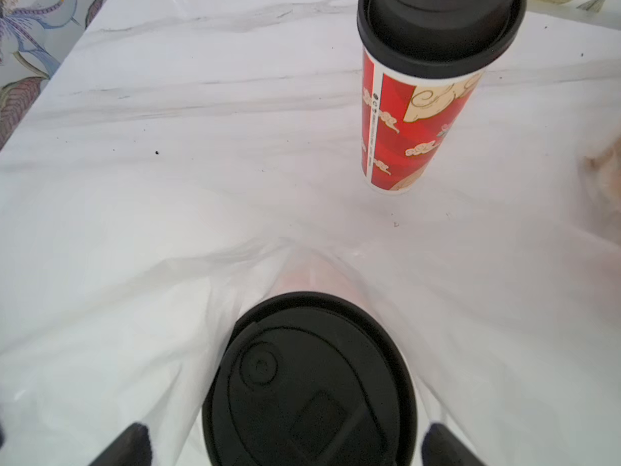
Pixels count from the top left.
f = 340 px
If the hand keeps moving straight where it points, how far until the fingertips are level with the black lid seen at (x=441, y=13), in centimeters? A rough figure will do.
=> 14 cm.
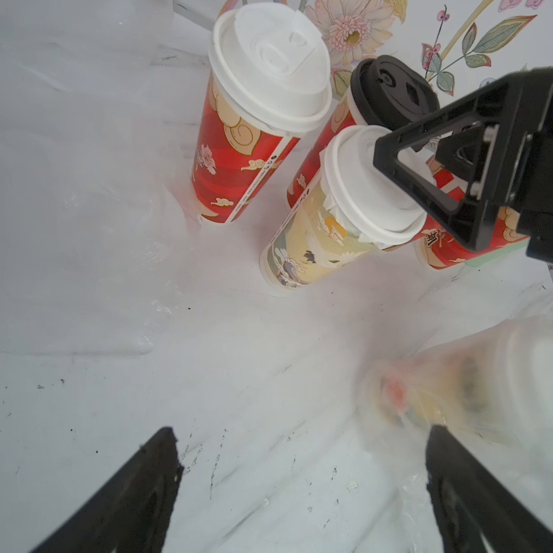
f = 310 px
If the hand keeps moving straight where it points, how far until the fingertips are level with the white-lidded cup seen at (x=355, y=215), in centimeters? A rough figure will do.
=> 13 cm.
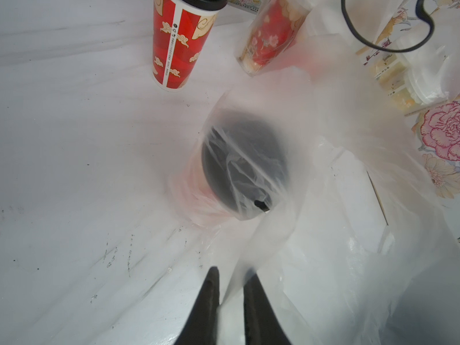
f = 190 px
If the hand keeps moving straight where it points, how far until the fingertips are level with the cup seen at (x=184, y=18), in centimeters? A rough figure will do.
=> 21 cm.
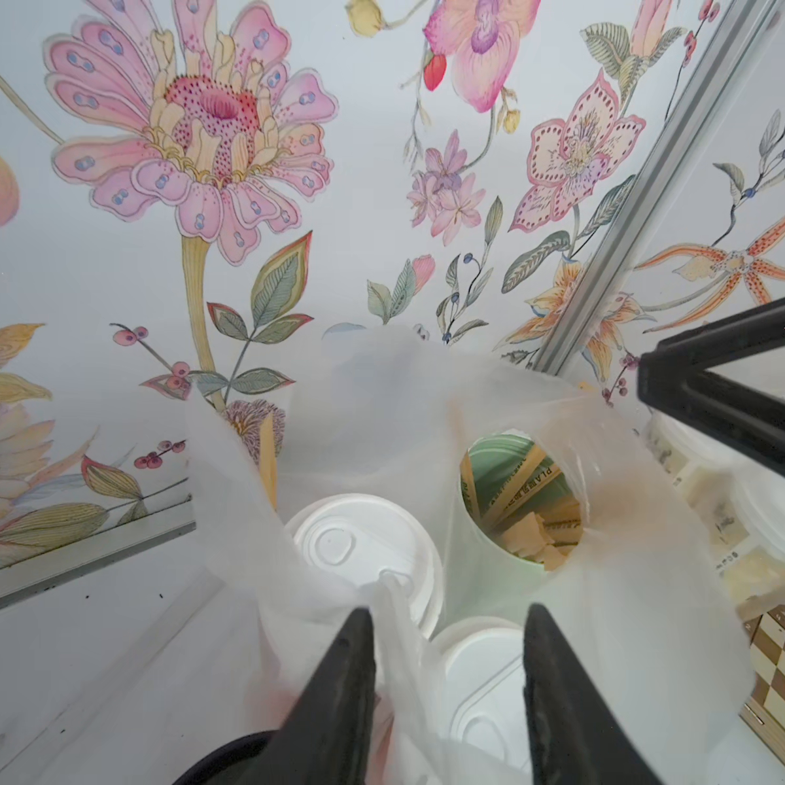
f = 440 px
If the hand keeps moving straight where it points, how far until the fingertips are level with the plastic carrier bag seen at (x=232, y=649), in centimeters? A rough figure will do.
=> 14 cm.
